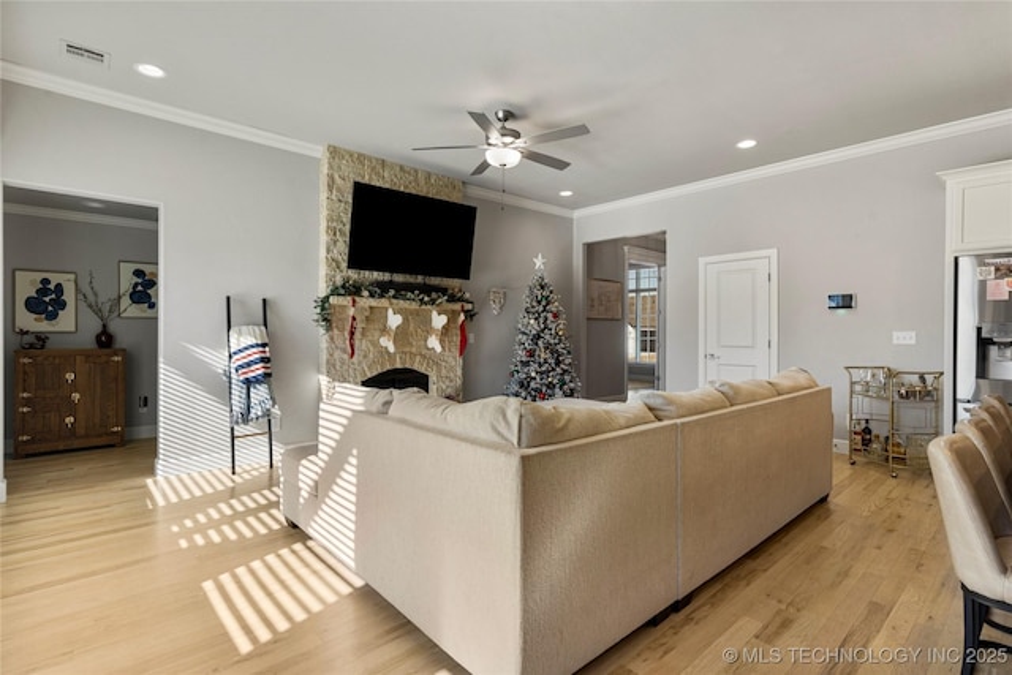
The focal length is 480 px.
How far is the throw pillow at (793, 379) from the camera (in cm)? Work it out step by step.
Edge pixels: (772, 385), (813, 376)
Physical size ≈ 28.8 cm
Size in the image = √((813 − 772)² + (385 − 376)²) = 42 px
Depth = focal length × physical size ÷ size in the image = 480 × 28.8 ÷ 42 = 329.1 cm
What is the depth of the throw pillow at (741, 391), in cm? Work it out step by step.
Edge pixels: (717, 390), (775, 389)
Physical size ≈ 33.1 cm
Size in the image = √((775 − 717)² + (390 − 389)²) = 58 px
Depth = focal length × physical size ÷ size in the image = 480 × 33.1 ÷ 58 = 273.9 cm
